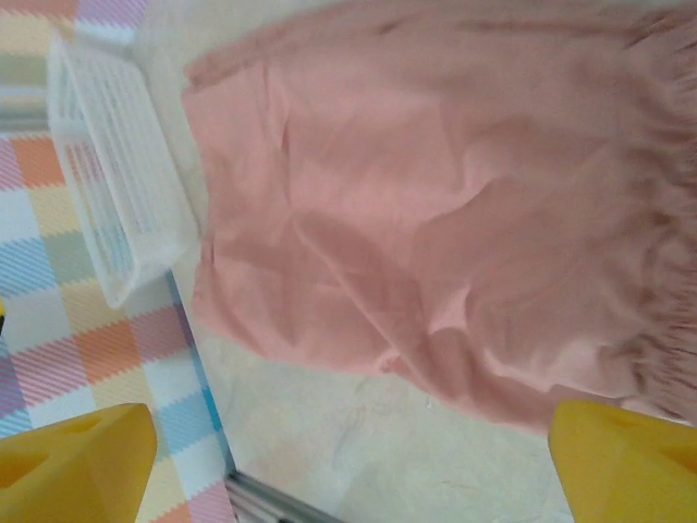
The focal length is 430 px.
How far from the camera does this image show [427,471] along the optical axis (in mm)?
369

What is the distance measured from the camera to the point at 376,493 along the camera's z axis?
43.8cm

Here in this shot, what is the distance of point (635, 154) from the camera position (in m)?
0.187

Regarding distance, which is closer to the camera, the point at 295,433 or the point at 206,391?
the point at 295,433

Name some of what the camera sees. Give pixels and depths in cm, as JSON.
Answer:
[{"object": "pink shorts", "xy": [457, 185], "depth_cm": 24.2}, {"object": "basket", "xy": [113, 174], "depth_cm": 52.1}]

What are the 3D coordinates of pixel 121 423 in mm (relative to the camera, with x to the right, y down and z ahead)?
(-43, 31, 82)

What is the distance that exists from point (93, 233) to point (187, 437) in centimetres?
40.6

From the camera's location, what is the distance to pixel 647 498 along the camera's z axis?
6.5 centimetres

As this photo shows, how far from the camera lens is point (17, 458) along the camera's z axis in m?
0.071

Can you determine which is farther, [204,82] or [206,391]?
[206,391]

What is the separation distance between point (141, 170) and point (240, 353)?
11.12 inches

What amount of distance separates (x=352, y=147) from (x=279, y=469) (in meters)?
0.497

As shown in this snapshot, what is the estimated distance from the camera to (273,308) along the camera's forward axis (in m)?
0.415

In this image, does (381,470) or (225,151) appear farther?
(225,151)

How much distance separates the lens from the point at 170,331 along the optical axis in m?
0.811

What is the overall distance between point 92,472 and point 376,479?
1.348 feet

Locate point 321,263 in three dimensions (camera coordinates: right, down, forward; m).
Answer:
(-0.019, 0.000, 0.370)

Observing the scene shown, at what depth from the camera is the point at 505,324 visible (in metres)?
0.238
